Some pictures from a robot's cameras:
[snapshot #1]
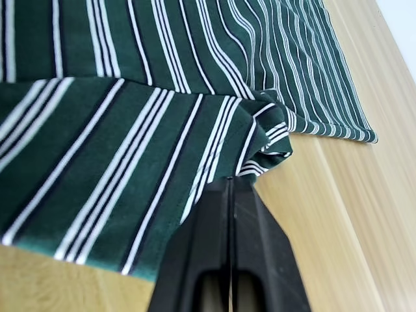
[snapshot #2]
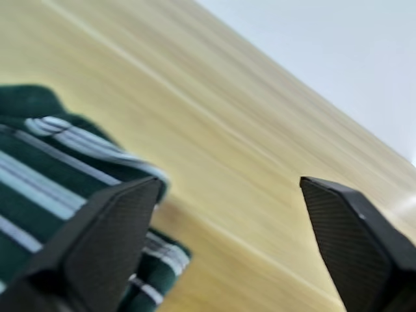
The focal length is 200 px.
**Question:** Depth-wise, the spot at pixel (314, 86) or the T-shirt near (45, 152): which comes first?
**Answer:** The T-shirt near (45, 152)

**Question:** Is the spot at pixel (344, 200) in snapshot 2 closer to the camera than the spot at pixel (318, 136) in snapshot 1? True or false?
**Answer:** True

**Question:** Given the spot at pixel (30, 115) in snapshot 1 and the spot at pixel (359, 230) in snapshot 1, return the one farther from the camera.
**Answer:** The spot at pixel (359, 230) in snapshot 1

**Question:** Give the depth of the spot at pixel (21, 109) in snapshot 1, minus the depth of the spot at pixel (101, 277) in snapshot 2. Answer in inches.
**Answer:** 1.0 inches

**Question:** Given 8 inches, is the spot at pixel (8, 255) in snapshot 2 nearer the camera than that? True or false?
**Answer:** True

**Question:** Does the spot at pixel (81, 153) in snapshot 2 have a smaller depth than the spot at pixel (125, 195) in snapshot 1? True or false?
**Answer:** False

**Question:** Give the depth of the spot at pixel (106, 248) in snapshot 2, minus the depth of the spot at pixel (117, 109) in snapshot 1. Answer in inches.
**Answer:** -2.2 inches

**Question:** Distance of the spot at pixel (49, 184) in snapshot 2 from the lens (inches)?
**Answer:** 5.0 inches

